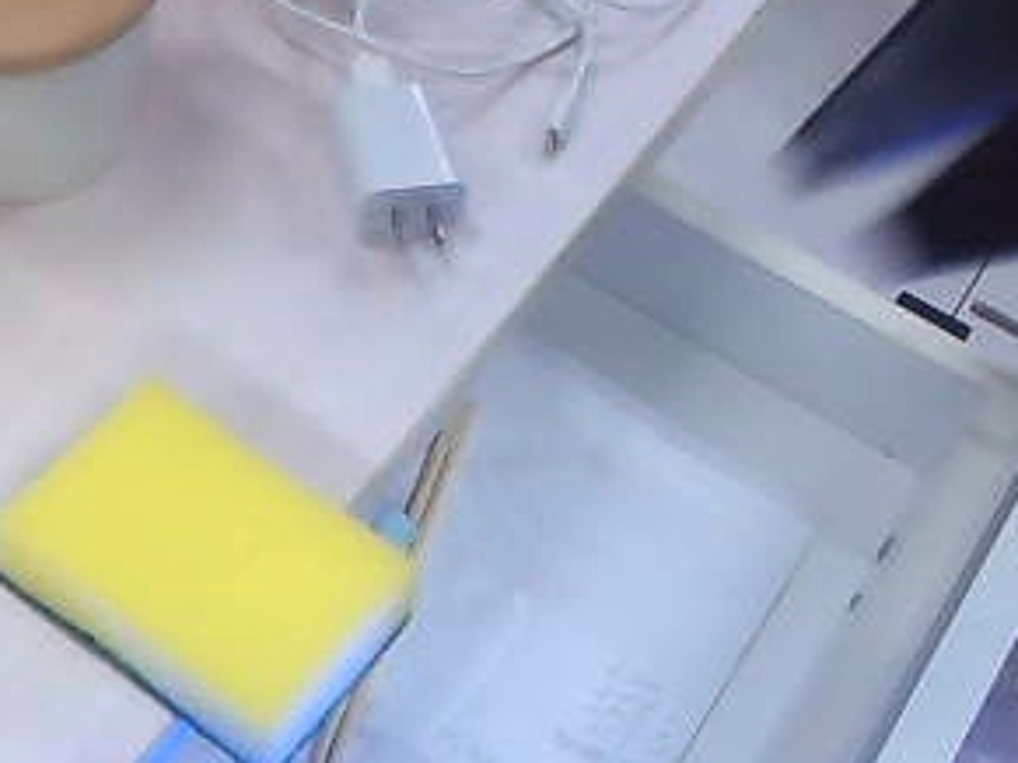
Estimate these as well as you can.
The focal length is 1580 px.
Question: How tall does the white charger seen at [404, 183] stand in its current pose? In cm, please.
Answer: 2.5

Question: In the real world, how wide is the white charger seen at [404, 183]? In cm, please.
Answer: 3.3

